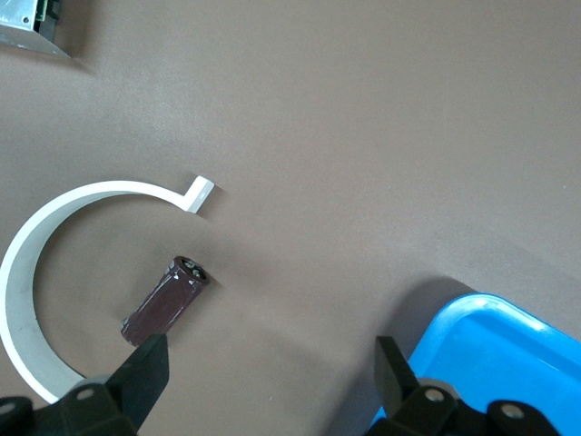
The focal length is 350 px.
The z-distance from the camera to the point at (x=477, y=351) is 26 centimetres.
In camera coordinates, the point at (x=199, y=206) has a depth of 24 centimetres.
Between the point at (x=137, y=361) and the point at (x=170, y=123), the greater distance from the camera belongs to the point at (x=170, y=123).
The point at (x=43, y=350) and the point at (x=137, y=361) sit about 17 centimetres from each other.
